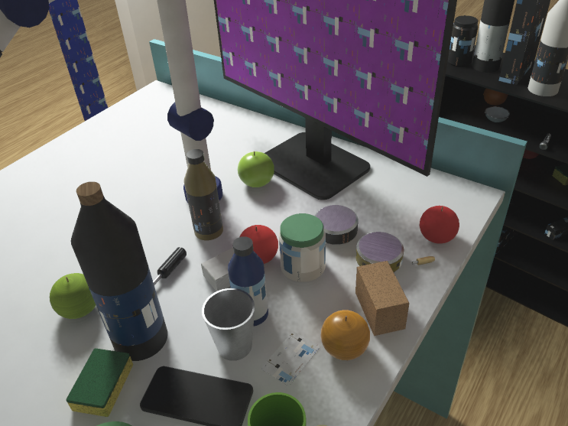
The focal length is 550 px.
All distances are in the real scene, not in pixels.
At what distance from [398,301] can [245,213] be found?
0.404m

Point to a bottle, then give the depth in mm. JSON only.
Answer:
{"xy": [249, 276], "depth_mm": 839}

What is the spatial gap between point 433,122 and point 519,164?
297mm

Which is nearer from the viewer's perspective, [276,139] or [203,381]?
[203,381]

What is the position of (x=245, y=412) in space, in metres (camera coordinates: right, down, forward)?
(-0.056, 0.285, 0.789)

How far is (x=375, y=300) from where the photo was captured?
0.858m

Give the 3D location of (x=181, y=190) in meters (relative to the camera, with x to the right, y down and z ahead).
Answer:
(-0.223, -0.050, 1.203)

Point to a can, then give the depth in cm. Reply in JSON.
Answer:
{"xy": [380, 250], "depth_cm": 98.5}

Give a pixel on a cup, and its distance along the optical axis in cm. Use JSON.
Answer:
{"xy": [227, 315], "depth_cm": 88.0}

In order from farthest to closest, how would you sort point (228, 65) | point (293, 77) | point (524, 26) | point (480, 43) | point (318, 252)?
point (480, 43) → point (524, 26) → point (228, 65) → point (293, 77) → point (318, 252)

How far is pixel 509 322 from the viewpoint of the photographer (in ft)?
6.692

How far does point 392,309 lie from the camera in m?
0.852

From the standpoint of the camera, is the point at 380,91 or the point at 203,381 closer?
the point at 203,381

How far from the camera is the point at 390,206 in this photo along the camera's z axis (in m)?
1.129

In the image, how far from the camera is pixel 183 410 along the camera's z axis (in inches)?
31.32

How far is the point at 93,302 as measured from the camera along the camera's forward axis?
92.6 cm

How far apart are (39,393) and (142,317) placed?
7.81 inches

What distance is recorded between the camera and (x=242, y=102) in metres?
1.472

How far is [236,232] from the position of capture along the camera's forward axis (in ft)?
3.582

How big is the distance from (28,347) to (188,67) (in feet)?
1.769

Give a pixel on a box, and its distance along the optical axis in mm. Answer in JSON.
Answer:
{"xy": [381, 298], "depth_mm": 860}
